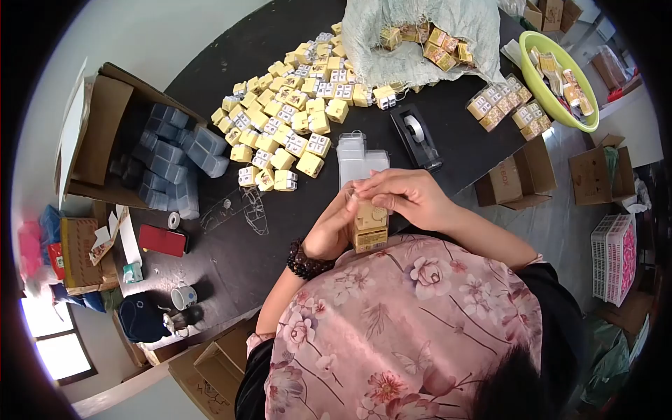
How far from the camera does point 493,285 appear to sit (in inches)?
7.09

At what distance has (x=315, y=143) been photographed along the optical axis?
453mm

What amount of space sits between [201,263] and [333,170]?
0.506 m

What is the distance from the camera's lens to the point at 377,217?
0.969 feet

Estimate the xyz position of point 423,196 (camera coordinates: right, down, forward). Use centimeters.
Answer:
(9.8, -2.2, 24.4)

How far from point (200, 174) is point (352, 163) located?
49.7 centimetres

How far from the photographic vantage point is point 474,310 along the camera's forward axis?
16.7cm

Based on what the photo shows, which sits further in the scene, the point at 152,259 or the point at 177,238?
the point at 152,259

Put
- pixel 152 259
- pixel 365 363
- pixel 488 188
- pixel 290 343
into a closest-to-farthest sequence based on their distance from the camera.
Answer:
1. pixel 365 363
2. pixel 290 343
3. pixel 152 259
4. pixel 488 188

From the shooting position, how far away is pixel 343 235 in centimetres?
33.6

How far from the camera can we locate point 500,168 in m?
0.734

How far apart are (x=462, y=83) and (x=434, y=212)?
1.388ft

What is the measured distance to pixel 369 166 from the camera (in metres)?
0.416

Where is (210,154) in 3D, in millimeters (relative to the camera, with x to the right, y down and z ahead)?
(-362, -165, 498)

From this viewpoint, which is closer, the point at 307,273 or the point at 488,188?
the point at 307,273

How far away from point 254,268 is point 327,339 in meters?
0.386

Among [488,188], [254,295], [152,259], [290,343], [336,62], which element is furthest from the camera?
[488,188]

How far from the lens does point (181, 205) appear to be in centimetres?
51.9

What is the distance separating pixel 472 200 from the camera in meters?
0.985

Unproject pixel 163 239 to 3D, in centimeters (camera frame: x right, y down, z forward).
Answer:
(-56.9, 8.0, 51.0)

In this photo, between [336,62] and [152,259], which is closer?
[336,62]

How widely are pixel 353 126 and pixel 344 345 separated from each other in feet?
1.486

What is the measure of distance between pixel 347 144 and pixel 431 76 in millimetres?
269
